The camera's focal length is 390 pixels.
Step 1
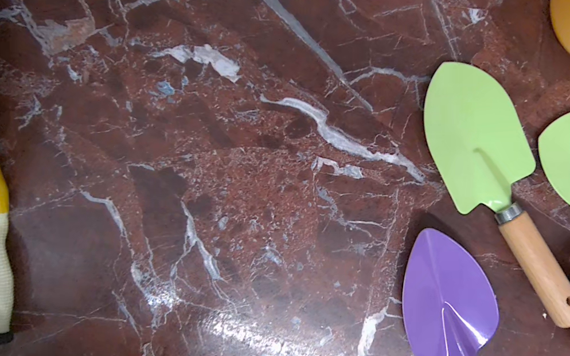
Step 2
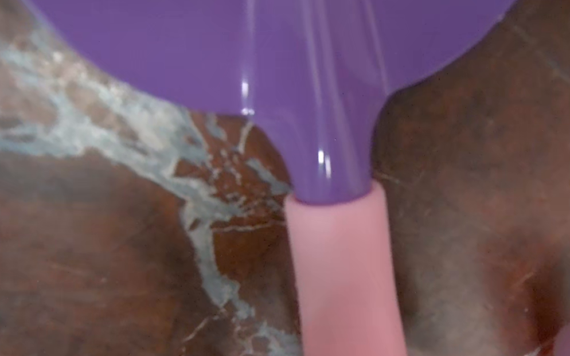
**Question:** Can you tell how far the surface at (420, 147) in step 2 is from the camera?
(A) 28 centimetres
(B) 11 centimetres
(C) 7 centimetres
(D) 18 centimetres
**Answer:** C

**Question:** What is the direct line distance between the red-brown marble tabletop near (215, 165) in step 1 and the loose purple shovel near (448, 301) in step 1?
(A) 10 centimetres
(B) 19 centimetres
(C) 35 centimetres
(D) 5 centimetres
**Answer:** B

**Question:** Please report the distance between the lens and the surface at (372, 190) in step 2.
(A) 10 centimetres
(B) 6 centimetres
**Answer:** B

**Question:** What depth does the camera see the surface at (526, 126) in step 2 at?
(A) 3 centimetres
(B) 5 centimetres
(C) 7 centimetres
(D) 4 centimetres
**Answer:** C

